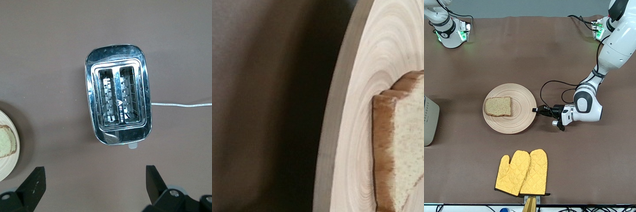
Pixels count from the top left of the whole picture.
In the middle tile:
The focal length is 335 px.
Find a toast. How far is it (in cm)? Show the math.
Position in the image: (409, 137)
Endpoints: (408, 72), (408, 196)
Span in the image = 196 - 72 = 124 px
Actual span: about 11.2 cm
Distance from the camera = focal length * actual span / span in the image = 335 * 11.2 / 124 = 30.3 cm
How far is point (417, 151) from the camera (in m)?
0.311
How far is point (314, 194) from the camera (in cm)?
14.0
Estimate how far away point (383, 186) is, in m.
0.272
